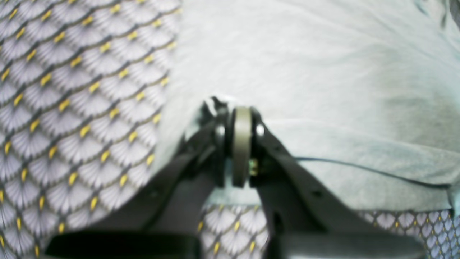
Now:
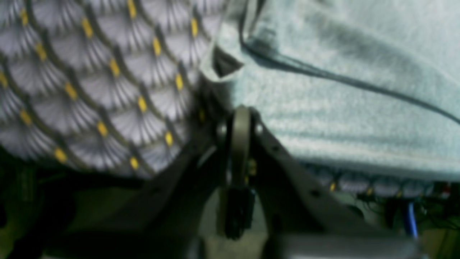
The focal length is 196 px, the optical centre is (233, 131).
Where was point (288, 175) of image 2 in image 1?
on the gripper
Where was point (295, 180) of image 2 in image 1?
on the gripper
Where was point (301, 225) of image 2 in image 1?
on the gripper
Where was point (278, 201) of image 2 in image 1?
on the gripper
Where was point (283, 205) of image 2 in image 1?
on the gripper
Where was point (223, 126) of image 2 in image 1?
on the gripper
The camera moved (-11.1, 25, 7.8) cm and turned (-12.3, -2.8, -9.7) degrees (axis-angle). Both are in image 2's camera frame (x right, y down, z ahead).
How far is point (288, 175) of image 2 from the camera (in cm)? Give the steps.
In image 1: it moves with the camera, so can't triangulate
Depth by eye ≈ 7.1 cm
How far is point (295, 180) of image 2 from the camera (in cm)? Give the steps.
In image 1: it moves with the camera, so can't triangulate
Depth by eye ≈ 6.9 cm
